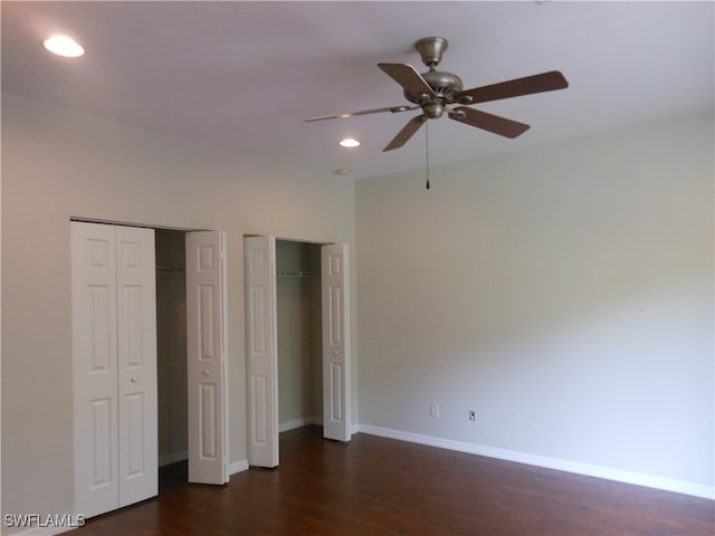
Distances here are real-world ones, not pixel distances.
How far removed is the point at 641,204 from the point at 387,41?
9.00 feet

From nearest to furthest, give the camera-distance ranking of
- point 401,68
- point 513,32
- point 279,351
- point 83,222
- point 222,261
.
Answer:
point 401,68
point 513,32
point 83,222
point 222,261
point 279,351

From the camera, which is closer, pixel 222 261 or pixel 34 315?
pixel 34 315

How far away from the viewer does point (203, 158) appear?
443 centimetres

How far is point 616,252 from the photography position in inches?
171

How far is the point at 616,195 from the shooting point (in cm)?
434

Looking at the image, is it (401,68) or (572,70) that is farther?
(572,70)

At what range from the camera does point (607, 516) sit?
362 cm

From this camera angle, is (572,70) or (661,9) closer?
(661,9)

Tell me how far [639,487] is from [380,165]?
11.8ft

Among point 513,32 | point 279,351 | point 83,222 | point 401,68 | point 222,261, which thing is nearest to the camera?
point 401,68

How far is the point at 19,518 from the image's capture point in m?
3.20

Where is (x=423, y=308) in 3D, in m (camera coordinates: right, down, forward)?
(0.70, 0.43, 5.47)

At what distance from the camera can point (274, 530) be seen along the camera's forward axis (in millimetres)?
3457

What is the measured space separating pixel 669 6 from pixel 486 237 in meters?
2.83

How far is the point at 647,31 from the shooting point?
8.59 ft

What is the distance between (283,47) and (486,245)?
3.02 m

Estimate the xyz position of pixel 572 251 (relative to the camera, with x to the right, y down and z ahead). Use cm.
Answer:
(187, -14, 455)

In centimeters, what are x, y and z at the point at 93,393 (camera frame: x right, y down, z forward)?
(-185, 88, 366)

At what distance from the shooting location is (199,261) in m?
4.40

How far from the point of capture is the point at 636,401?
4199 millimetres

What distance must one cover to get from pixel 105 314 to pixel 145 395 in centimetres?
72

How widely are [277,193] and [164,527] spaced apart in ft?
9.79
